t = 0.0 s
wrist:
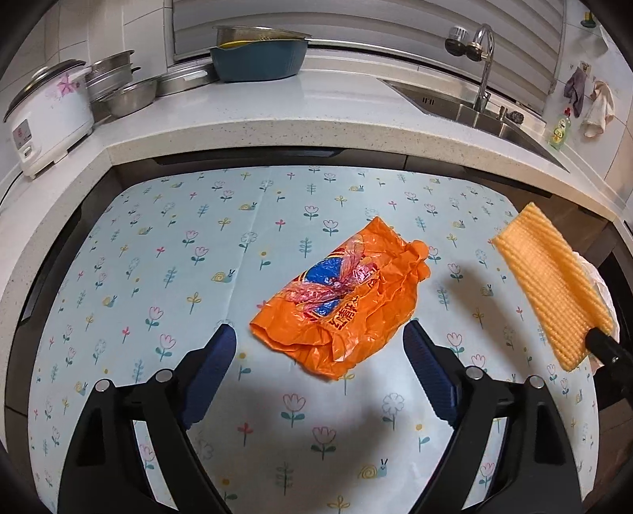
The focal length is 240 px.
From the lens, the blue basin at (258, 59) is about 42.9 cm away.
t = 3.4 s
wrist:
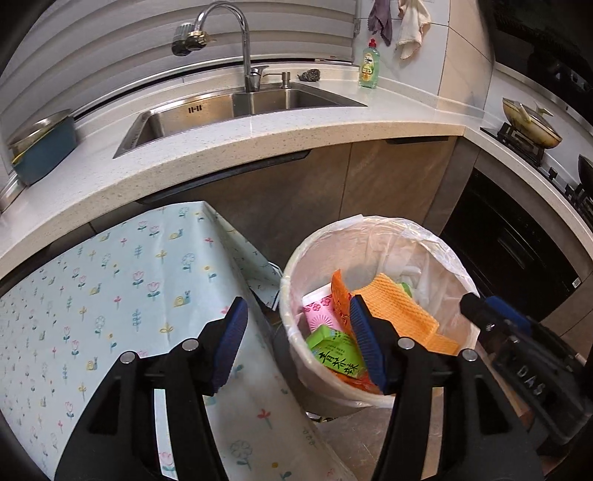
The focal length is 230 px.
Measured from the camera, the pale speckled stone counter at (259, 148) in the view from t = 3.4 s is 32.6 cm away.
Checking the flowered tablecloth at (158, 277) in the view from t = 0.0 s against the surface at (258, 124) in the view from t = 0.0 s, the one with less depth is the flowered tablecloth at (158, 277) in the view from t = 0.0 s.
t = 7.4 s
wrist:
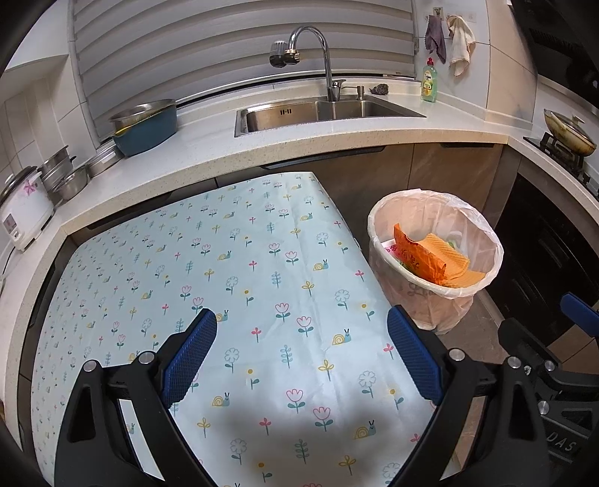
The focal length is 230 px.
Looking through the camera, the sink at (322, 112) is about 85.0 cm away.
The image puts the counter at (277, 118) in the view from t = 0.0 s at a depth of 28.4 cm.
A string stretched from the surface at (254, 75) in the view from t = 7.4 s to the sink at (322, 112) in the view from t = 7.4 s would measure 35.0 cm.
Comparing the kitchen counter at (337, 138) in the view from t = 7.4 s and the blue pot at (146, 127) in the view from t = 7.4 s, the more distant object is the blue pot.
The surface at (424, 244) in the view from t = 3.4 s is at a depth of 29.5 cm.
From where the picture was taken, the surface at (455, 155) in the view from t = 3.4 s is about 63.9 cm away.
